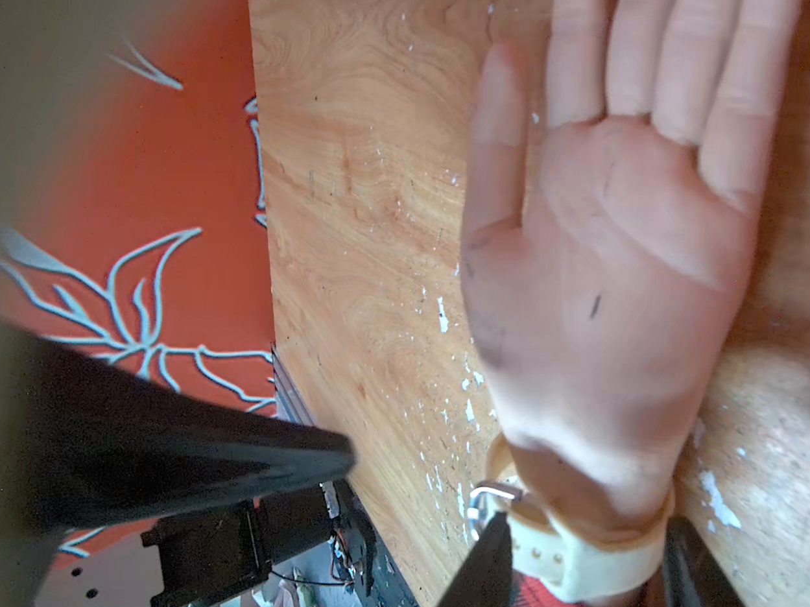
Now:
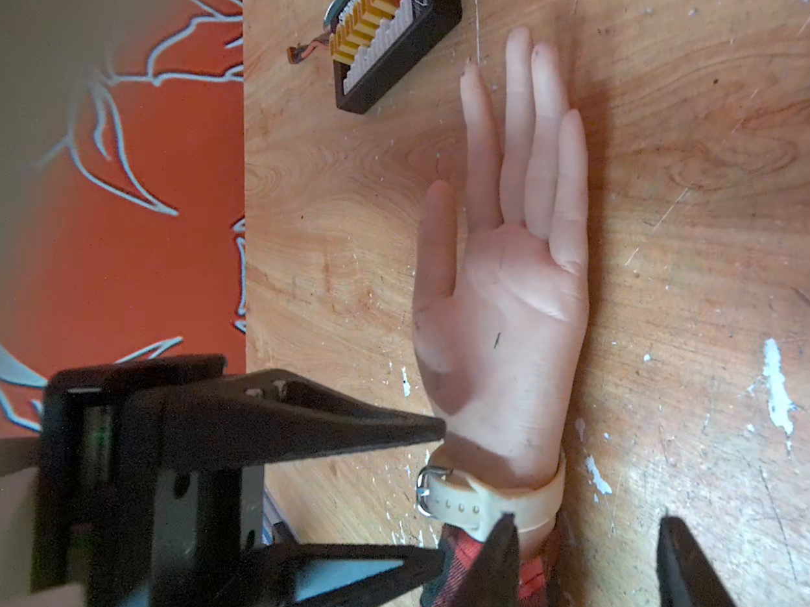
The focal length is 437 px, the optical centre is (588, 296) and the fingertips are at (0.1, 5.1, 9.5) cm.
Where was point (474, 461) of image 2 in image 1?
[552, 480]
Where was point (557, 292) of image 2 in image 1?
[709, 242]
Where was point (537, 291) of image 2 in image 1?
[672, 237]
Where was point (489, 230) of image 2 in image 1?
[585, 126]
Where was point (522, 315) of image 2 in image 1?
[642, 273]
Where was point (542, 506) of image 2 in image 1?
[649, 557]
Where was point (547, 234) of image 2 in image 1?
[694, 138]
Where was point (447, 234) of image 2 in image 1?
[512, 131]
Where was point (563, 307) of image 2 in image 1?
[717, 267]
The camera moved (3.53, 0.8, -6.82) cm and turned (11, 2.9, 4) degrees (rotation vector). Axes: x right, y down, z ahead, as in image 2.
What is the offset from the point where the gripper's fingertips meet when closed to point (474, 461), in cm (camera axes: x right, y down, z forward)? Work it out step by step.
In image 1: (552, 480)
Lens distortion: small
Without the rotation = (552, 480) rotated by (-11, -2.9, -4) degrees = (542, 593)
Parallax in y = 593 − 461 = 132 px
Pixels from centre = 593 − 296 = 297 px
Depth = (focal length × move down − pixels from centre × move ahead) / parallax = (437 × 0.8 − 297 × (-6.82)) / 132 = (349.6 − (-2025.54)) / 132 = 2375.14 / 132 = 18.0 cm
Right of the camera ≈ -4.7 cm
Down from the camera ≈ 6.4 cm
From the fingertips = (right, down, depth) − fingertips = (-4.7, 6.4, 18.0) − (0.1, 5.1, 9.5) = (-4.8, 1.3, 8.5) cm
Between the fingers? no
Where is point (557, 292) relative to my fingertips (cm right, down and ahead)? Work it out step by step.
In image 1: (709, 242)
Lens distortion: small
Without the rotation = (709, 242) rotated by (-11, -2.9, -4) degrees = (684, 319)
Parallax in x = 684 − 557 = 127 px
Pixels from centre = 684 − 588 = 96 px
Depth = (focal length × move right − pixels from centre × move ahead) / parallax = (437 × 3.53 − 96 × (-6.82)) / 127 = (1542.61 − (-654.72)) / 127 = 2197.33 / 127 = 17.3 cm
Right of the camera = (x − centre x) × depth / focal length = (557 − 588) × 17.3 / 437 = -1.2 cm
Down from the camera = (y − centre y) × depth / focal length = (292 − 296) × 17.3 / 437 = -0.2 cm
From the fingertips = (right, down, depth) − fingertips = (-1.2, -0.2, 17.3) − (0.1, 5.1, 9.5) = (-1.3, -5.3, 7.8) cm
Between the fingers? no
